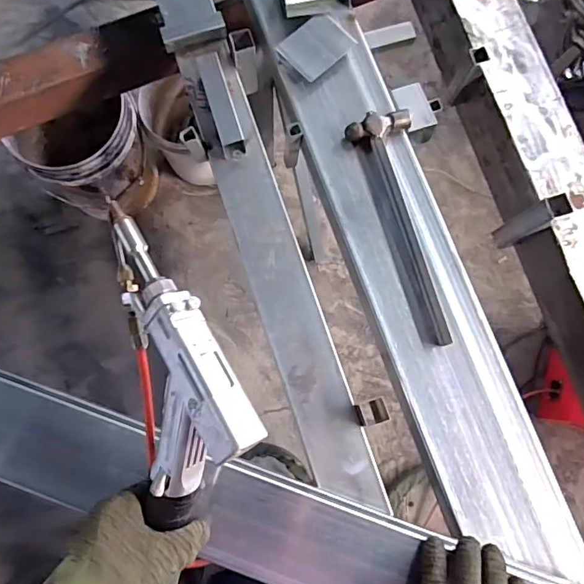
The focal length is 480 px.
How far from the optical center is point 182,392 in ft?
1.224

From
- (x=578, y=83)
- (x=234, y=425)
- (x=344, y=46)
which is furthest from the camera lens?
(x=578, y=83)

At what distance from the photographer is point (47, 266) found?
4.648 ft

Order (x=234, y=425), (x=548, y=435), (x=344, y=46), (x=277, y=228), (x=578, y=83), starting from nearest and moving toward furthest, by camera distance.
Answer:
(x=234, y=425), (x=277, y=228), (x=344, y=46), (x=548, y=435), (x=578, y=83)

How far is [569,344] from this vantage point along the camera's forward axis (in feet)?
2.290

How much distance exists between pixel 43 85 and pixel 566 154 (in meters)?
0.814

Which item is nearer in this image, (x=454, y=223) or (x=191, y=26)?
(x=191, y=26)

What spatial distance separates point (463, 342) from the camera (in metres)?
0.665

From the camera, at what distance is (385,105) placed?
2.401 ft

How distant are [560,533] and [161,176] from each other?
50.92 inches

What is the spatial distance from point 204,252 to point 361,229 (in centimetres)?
79.7

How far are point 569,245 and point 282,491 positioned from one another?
0.498m

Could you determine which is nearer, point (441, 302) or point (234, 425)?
point (234, 425)

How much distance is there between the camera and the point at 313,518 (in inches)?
20.59

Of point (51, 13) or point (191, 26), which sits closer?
point (191, 26)

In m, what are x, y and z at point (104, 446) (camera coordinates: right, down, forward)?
(-0.204, 0.168, 0.521)

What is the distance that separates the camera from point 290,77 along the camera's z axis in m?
0.736

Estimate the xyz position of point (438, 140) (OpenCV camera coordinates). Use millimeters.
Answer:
(433, -448, 1456)

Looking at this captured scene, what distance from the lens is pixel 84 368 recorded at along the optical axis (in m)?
1.345

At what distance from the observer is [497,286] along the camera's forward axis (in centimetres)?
138.4

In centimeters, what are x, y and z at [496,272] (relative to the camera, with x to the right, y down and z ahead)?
(58.4, -5.6, 139.6)

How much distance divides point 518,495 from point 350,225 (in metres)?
0.422

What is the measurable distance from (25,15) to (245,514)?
5.626ft
